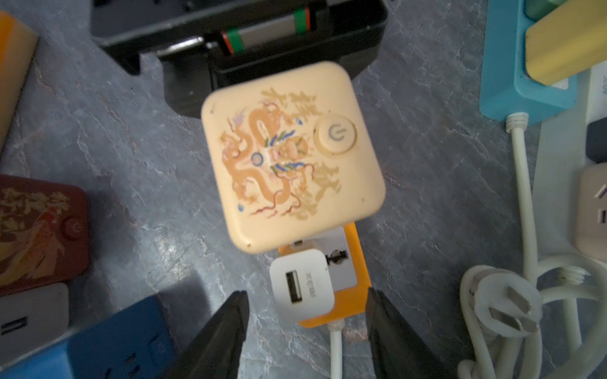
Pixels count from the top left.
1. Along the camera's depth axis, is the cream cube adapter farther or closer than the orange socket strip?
closer
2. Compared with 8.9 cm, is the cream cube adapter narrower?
yes
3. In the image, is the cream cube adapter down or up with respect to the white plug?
up
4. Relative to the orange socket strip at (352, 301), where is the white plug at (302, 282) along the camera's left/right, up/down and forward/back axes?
2.8 cm to the left, 2.2 cm up, 2.9 cm back
